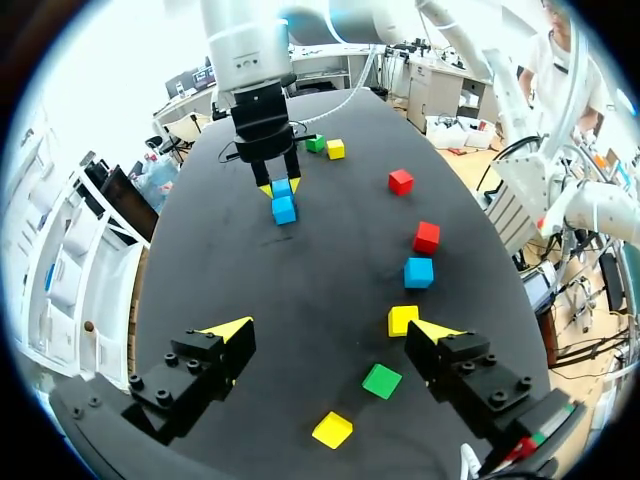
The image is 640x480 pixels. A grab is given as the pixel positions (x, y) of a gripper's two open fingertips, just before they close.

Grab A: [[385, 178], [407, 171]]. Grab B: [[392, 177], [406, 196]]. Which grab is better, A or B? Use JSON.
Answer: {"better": "B", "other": "slips"}

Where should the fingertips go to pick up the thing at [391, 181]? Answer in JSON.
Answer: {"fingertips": [[390, 195], [416, 186]]}

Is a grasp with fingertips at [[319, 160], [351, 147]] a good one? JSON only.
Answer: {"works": true}

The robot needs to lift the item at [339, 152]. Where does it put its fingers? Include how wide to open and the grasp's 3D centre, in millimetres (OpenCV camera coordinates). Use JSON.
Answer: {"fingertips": [[323, 154], [348, 151]], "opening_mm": 52, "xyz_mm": [13, -193, 414]}

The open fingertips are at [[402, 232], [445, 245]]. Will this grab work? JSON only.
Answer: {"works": true}

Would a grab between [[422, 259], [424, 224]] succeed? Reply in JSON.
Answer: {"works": true}

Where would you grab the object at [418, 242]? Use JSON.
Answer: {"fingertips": [[407, 236], [440, 246]]}

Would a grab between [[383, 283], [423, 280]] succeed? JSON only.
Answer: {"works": false, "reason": "finger_hits_object"}

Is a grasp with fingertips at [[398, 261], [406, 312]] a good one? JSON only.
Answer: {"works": false, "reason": "blocked"}

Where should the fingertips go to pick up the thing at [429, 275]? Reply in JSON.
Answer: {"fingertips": [[396, 276], [434, 277]]}

